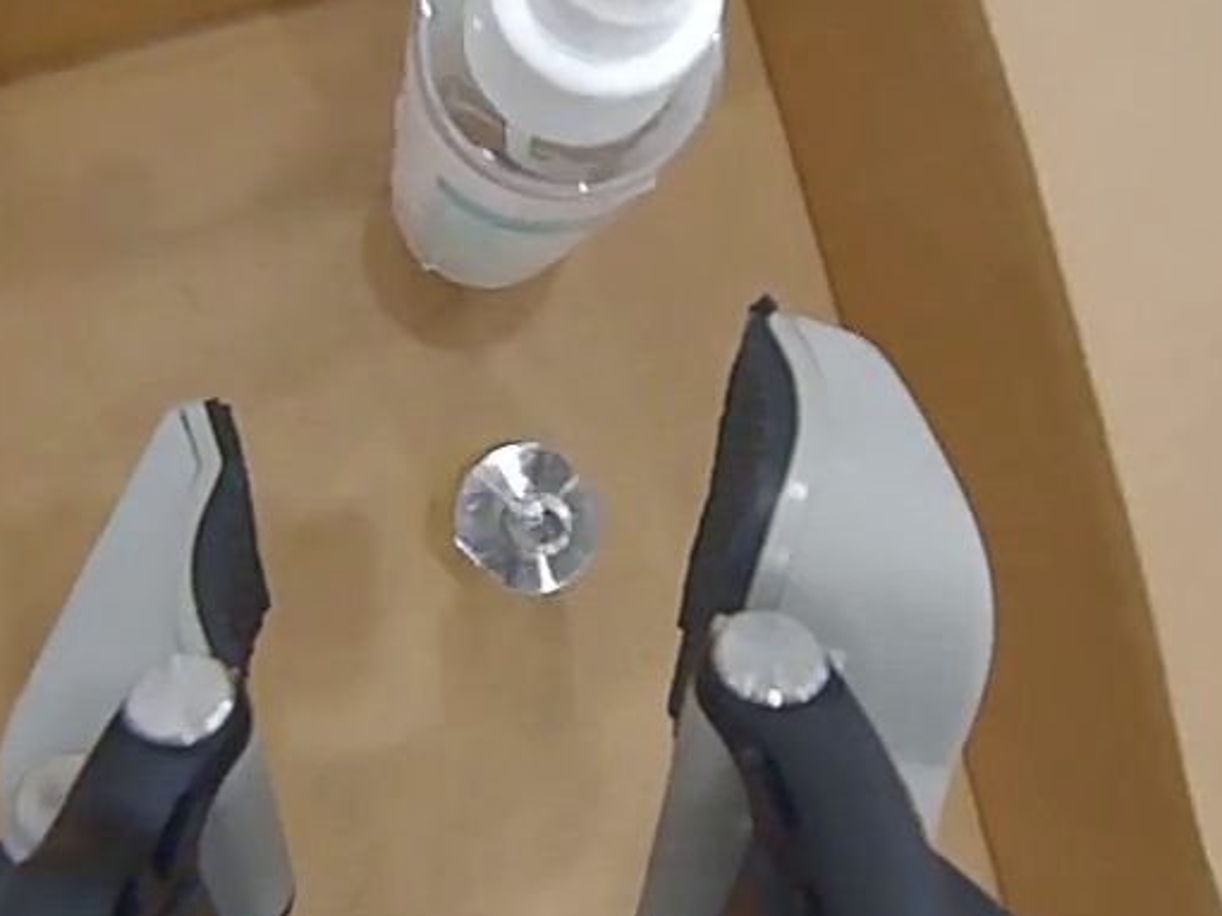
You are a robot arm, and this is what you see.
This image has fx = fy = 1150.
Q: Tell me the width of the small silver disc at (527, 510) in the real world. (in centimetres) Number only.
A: 3
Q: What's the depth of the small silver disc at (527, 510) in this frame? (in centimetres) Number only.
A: 23
